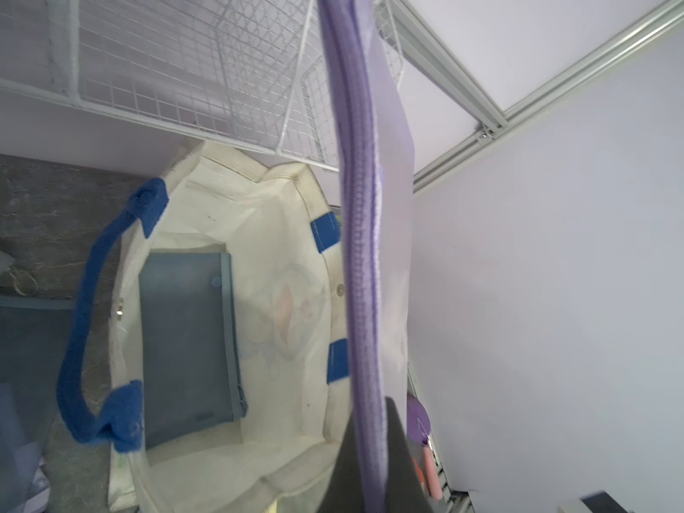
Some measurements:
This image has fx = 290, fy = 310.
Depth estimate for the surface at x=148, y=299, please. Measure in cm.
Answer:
40.2 cm or so.
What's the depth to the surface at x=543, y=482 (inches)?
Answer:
About 22.7 in from the camera.
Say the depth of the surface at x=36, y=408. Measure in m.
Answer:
The camera is 0.313 m from the surface at x=36, y=408.
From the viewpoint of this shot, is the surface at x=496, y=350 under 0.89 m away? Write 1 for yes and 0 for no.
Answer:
1
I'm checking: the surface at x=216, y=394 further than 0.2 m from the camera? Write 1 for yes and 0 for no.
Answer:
1
